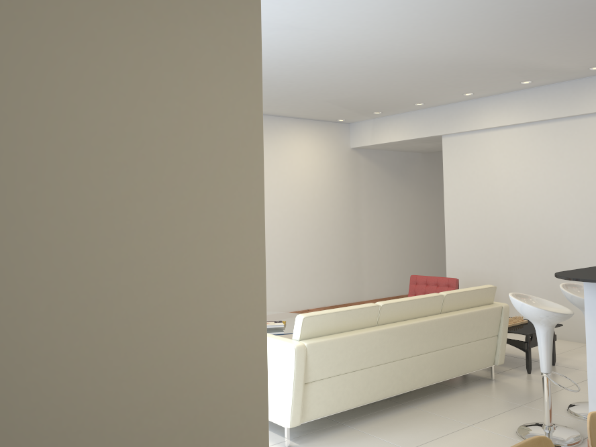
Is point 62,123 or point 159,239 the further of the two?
point 159,239

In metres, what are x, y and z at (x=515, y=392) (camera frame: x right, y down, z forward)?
(1.94, 1.51, 5.37)

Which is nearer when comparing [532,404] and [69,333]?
[69,333]

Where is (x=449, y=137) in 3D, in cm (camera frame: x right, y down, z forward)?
(224, -127, 867)

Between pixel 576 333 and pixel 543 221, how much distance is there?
1.42 metres

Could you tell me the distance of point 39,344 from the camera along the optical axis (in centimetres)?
168

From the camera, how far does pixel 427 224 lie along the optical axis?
11.5 m

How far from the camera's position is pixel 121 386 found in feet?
5.99

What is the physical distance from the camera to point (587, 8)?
4.49 m

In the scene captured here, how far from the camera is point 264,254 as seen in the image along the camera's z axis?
214 cm

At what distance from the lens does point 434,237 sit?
38.0 ft

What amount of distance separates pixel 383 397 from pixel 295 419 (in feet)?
3.01

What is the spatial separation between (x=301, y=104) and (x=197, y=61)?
650 centimetres

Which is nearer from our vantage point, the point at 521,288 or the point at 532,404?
the point at 532,404

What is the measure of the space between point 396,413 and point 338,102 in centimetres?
465

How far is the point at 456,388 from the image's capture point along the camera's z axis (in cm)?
556

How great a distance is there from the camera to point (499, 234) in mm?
8058

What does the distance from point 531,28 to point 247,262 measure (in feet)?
13.3

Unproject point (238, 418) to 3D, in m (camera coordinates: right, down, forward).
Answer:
(-0.20, 0.66, 2.08)

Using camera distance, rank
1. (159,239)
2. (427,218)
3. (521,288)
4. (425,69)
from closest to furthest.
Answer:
(159,239) → (425,69) → (521,288) → (427,218)

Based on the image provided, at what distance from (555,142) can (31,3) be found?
698 centimetres

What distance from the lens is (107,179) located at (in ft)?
5.88

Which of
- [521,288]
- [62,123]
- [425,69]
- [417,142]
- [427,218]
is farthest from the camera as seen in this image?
[427,218]
